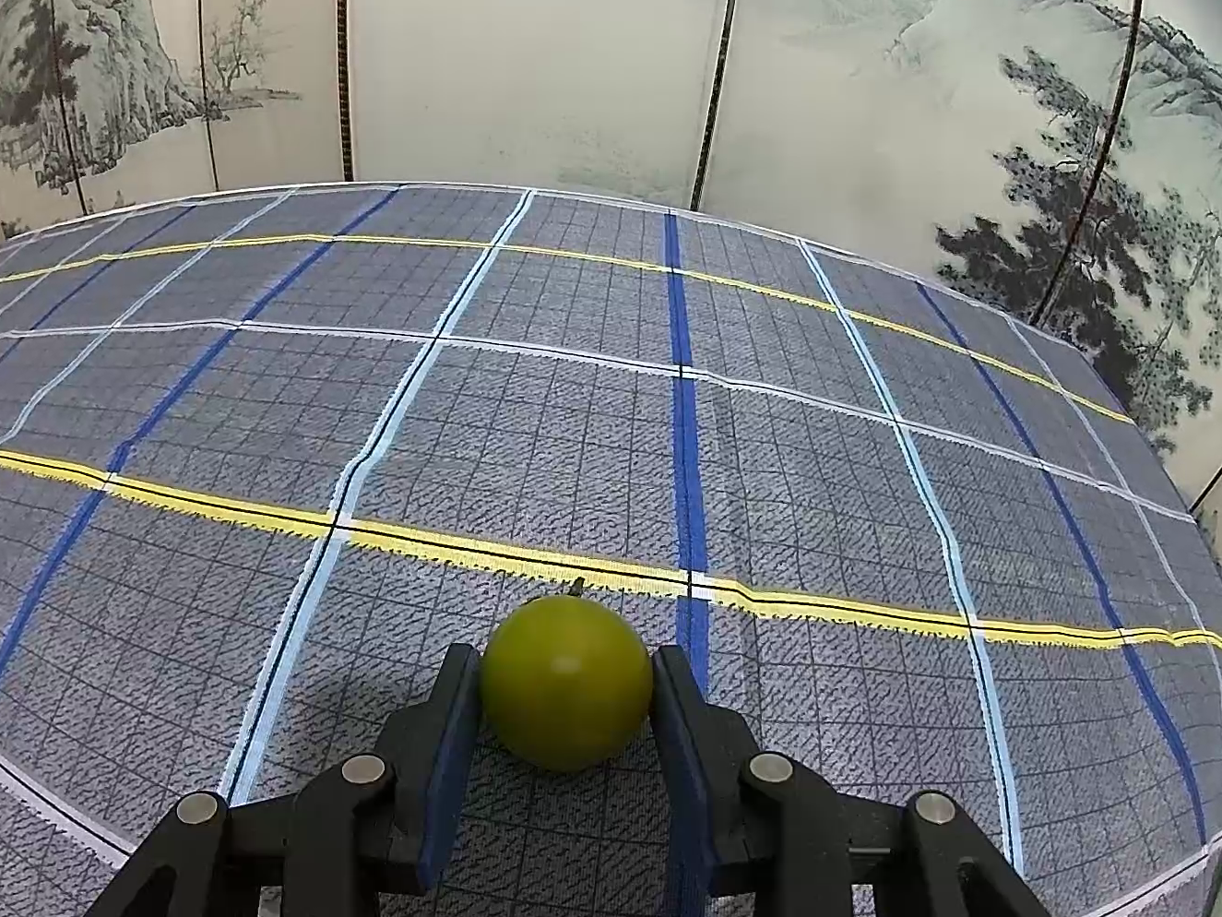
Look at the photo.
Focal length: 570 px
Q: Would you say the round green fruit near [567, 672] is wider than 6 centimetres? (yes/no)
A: No
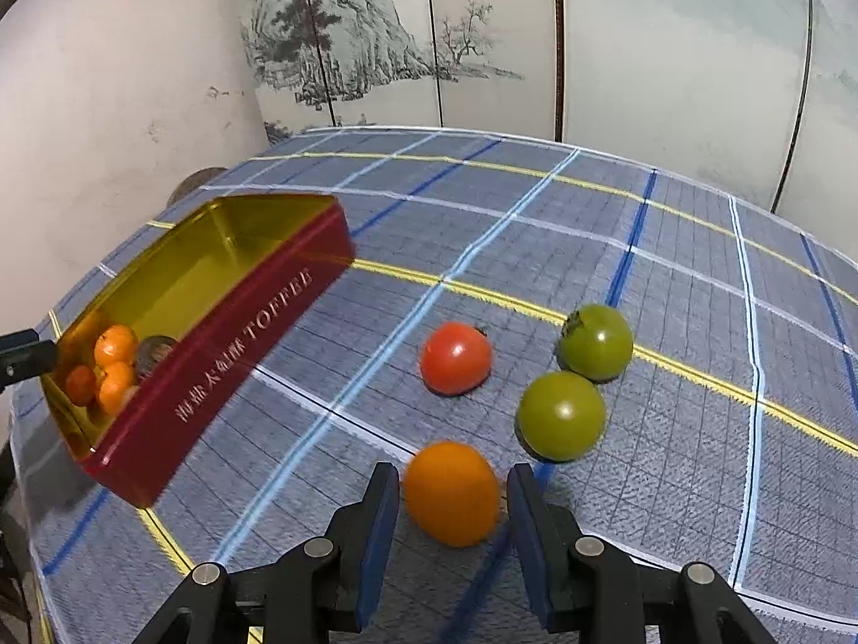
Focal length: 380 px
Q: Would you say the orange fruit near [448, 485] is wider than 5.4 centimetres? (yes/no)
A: No
